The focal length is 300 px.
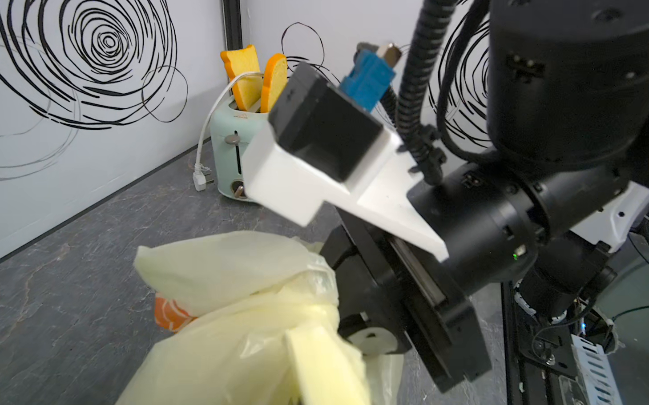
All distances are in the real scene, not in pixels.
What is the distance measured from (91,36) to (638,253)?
1.081 metres

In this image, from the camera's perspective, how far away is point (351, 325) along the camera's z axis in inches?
6.43

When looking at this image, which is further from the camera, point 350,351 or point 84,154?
point 84,154

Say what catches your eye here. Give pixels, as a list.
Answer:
- knot (304, 301)

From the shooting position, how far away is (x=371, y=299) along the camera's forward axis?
5.45 inches

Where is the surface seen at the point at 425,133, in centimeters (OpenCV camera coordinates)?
(4.1, -2.6, 11.9)

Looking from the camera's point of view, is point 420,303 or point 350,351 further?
point 420,303

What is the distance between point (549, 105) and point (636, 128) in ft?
0.113

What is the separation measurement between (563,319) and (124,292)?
25.15 inches

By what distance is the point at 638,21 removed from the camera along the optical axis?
78 mm

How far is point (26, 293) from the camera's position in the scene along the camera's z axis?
425mm

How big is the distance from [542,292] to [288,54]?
2.339 feet

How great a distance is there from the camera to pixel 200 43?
2.353 feet

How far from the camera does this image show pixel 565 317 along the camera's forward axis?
0.446 metres

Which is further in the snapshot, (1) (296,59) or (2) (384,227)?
(1) (296,59)

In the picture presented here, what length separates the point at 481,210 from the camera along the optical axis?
5.57 inches

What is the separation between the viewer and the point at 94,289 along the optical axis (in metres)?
0.437

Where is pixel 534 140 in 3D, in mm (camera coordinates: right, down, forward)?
(83, -23, 115)
